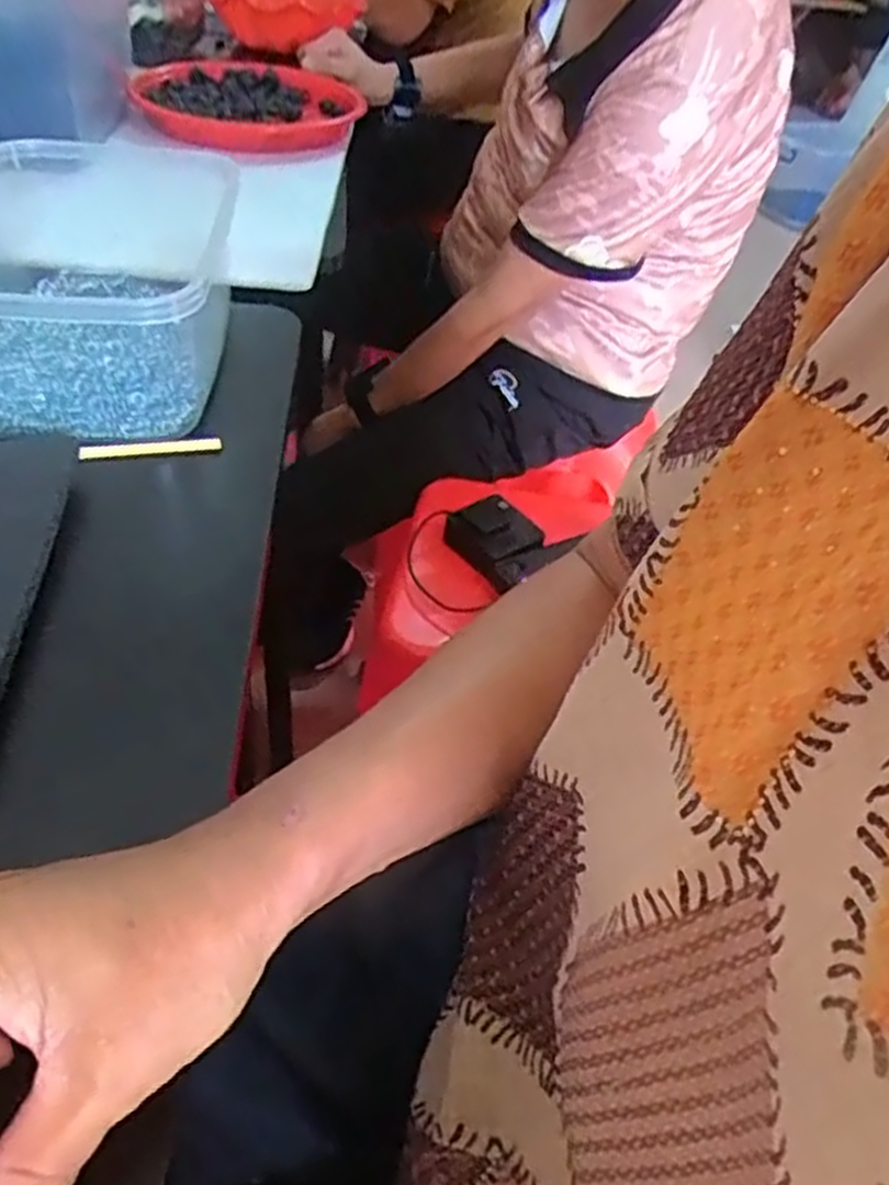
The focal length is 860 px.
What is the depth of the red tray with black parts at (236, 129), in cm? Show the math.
Opposite edges: (128, 98), (366, 111)
Actual size ≈ 26.1 cm
Apparent size = √((366 − 128)² + (111 − 98)²) = 238 px
Depth = focal length × actual size ÷ apparent size = 860 × 26.1 ÷ 238 = 94.3 cm
